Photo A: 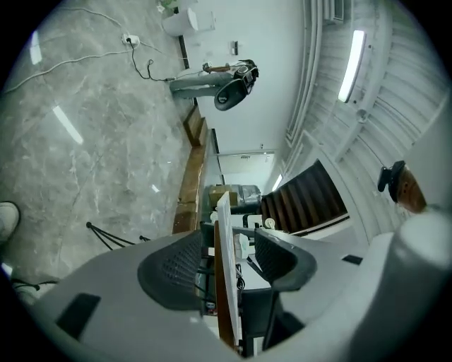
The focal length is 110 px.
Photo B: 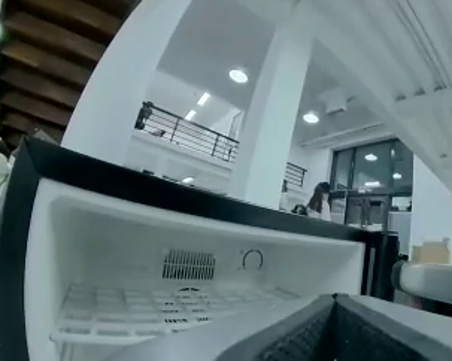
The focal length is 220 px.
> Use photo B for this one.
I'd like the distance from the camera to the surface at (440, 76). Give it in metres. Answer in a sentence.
The distance between the lens and the surface at (440, 76) is 1.40 metres.
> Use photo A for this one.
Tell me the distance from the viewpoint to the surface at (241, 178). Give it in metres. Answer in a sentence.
The surface at (241, 178) sits 4.60 metres from the camera.
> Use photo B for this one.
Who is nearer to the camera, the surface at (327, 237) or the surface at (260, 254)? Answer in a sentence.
Looking at the surface at (327, 237) and the surface at (260, 254), the camera sits closer to the surface at (327, 237).
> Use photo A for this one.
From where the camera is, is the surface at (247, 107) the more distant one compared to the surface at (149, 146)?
yes
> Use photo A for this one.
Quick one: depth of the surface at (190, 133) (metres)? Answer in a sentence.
The surface at (190, 133) is at a depth of 1.76 metres.
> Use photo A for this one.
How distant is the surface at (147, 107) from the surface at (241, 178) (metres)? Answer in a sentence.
The actual distance between the surface at (241, 178) and the surface at (147, 107) is close to 4.13 metres.
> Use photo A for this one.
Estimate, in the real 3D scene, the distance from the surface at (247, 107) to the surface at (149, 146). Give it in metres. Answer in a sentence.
The Euclidean distance from the surface at (247, 107) to the surface at (149, 146) measures 2.37 metres.
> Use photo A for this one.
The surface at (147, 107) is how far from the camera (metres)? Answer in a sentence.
From where the picture was taken, the surface at (147, 107) is about 0.78 metres away.
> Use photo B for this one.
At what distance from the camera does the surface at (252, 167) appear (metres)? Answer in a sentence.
The camera sees the surface at (252, 167) at a depth of 1.20 metres.
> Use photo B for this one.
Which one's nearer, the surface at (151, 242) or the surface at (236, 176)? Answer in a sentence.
In the comparison between the surface at (151, 242) and the surface at (236, 176), the closer to the camera is the surface at (151, 242).
